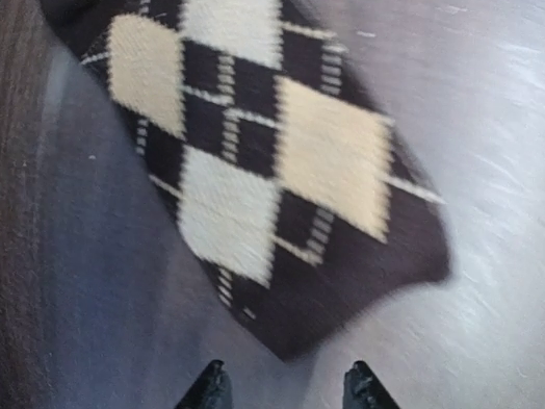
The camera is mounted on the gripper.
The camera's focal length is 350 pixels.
Measured sideways from the fingers, the position of the sock seen at (291, 186) is 1 millimeter to the right.
The axial distance from the jaws to the sock seen at (291, 186) is 41 millimeters.
The gripper's vertical error to the sock seen at (291, 186), expressed in its own frame, is 43 millimeters up.
